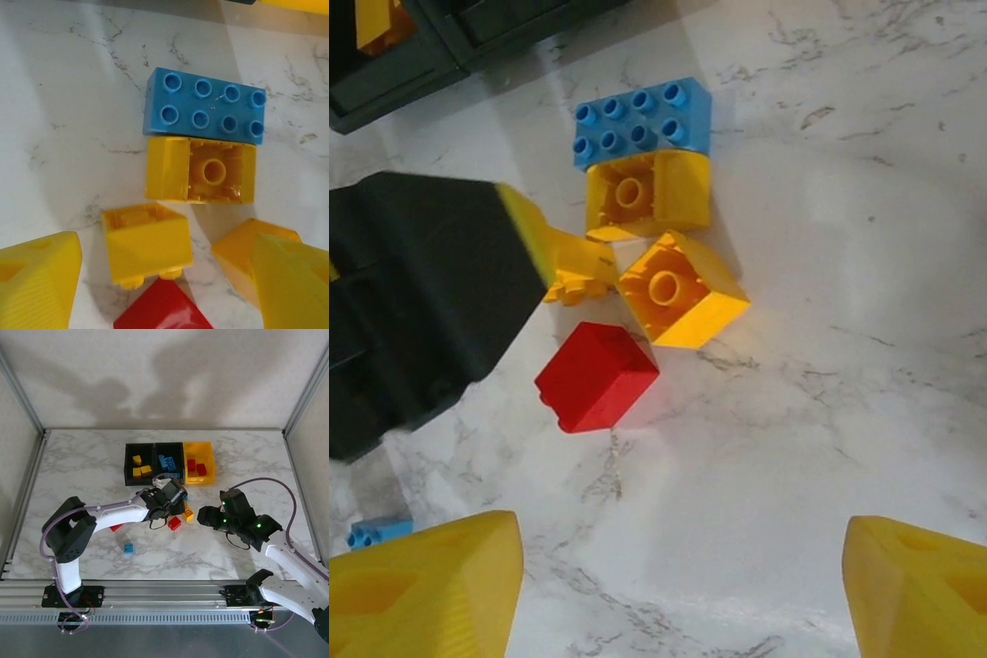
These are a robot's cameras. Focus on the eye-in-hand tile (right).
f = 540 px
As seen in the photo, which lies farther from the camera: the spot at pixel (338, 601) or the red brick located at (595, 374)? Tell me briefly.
The red brick located at (595, 374) is farther.

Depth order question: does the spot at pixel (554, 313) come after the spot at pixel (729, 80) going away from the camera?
Yes

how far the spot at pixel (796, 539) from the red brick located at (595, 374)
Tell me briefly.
Around 10.5 cm, point to point.

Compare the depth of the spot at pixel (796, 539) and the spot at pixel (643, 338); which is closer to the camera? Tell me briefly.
That would be the spot at pixel (796, 539).

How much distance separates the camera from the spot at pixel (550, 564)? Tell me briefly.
27.4 cm.

